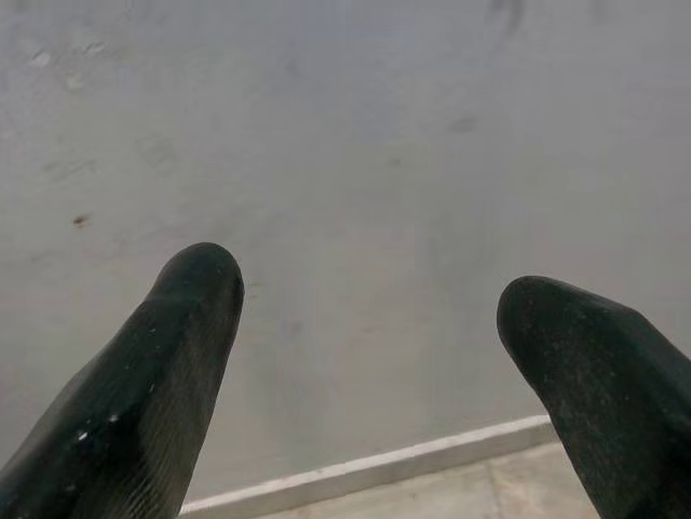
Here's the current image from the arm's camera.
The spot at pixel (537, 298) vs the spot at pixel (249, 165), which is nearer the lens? The closer one is the spot at pixel (537, 298).
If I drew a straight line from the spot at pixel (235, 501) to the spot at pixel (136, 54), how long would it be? Best guess: 73.7 cm.
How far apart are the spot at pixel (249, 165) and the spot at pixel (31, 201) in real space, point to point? ~21.0 cm
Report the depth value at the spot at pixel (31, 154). Roughly 39.5 cm.
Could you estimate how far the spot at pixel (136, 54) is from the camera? 36.3 cm or so.
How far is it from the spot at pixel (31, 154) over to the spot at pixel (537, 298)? They're about 45.7 cm apart.
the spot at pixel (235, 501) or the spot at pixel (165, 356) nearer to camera The spot at pixel (165, 356) is nearer.
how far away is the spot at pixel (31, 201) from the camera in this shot Looks like 41.9 cm.
